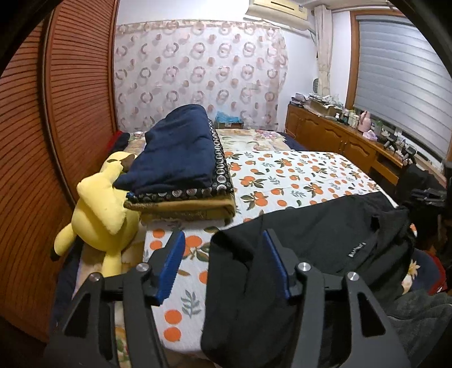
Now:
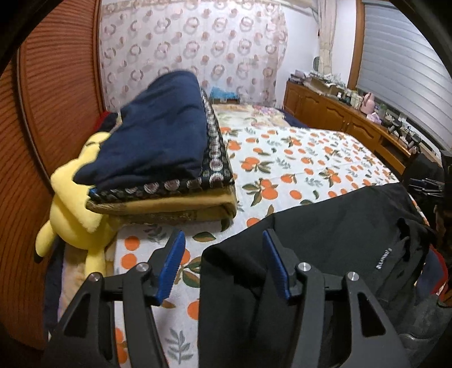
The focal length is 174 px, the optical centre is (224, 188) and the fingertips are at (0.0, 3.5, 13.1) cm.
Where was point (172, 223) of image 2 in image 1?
[189, 219]
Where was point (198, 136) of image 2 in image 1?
[208, 159]
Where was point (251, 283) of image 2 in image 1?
[244, 258]
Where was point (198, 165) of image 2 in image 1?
[209, 178]
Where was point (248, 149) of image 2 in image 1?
[247, 170]
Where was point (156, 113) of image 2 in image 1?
[176, 140]
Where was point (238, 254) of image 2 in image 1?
[236, 237]
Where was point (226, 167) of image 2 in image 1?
[228, 180]
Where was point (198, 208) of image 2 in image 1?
[208, 208]
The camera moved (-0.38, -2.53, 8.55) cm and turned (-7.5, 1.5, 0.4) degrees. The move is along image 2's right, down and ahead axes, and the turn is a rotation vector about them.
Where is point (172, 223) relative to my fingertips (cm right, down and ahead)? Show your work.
Same point in image 1: (189, 219)
Lens distortion: small
With the camera's turn undone = (189, 219) rotated by (7.5, -1.5, -0.4) degrees = (185, 196)
Parallax in y = 196 − 223 = -27 px
Pixels from centre = 196 − 188 = 8 px
Depth = (focal length × move down − pixels from centre × move ahead) / parallax = (174 × (-2.53) − 8 × 8.55) / (-27) = (-440.22 − 68.4) / (-27) = -508.62 / (-27) = 18.8 cm
Right of the camera ≈ -5.9 cm
Down from the camera ≈ 4.0 cm
From the fingertips = (right, down, depth) − fingertips = (-5.9, 4.0, 18.8) − (0.0, 3.5, 13.1) = (-5.9, 0.5, 5.7) cm
Would closing now pinch that exact spot? no
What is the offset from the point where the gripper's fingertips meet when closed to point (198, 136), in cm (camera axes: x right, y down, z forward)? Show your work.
Same point in image 1: (208, 159)
Lens distortion: small
With the camera's turn undone = (208, 159) rotated by (7.5, -1.5, -0.4) degrees = (203, 135)
Parallax in x = 203 − 198 = 5 px, too small to triangulate
Depth ≈ 19.7 cm
Right of the camera ≈ -3.1 cm
Down from the camera ≈ -6.0 cm
From the fingertips = (right, down, depth) − fingertips = (-3.1, -6.0, 19.7) − (0.0, 3.5, 13.1) = (-3.1, -9.5, 6.6) cm
Would closing now pinch that exact spot? no
